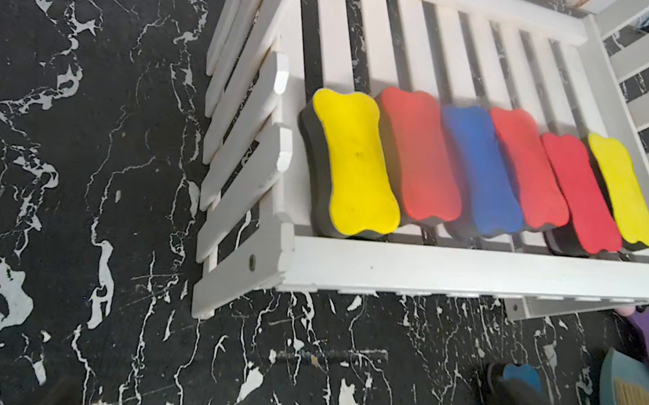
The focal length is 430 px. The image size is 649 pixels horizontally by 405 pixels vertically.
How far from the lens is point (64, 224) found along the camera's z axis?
0.915 ft

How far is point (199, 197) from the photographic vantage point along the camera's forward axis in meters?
0.325

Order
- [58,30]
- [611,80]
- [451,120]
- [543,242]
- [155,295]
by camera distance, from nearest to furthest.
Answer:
[451,120] → [543,242] → [155,295] → [58,30] → [611,80]

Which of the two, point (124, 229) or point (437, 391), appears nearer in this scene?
point (124, 229)

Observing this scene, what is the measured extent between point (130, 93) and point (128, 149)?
0.046 metres

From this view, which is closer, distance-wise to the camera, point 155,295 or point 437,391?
point 155,295

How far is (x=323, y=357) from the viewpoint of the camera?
331 mm

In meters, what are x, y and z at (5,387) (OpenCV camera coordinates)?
(-0.183, 0.099, 0.243)

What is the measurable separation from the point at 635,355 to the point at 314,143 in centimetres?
44.4

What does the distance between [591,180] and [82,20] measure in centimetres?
38.2

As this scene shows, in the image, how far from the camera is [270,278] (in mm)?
174

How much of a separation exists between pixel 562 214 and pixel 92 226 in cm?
29.5

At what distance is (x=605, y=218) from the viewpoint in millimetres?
276

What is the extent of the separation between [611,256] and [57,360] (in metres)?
0.346

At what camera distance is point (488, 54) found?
313 mm

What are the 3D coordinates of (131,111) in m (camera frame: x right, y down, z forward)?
(-0.151, -0.067, 0.320)

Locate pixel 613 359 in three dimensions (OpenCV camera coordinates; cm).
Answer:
(27.1, 13.6, 45.5)

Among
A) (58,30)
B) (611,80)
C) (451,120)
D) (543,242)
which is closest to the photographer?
(451,120)

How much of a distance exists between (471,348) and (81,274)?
312mm

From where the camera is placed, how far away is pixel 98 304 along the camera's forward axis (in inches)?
10.85

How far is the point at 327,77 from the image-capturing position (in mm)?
236

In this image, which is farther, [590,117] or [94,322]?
[590,117]

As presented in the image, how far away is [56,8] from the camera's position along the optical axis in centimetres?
31.7
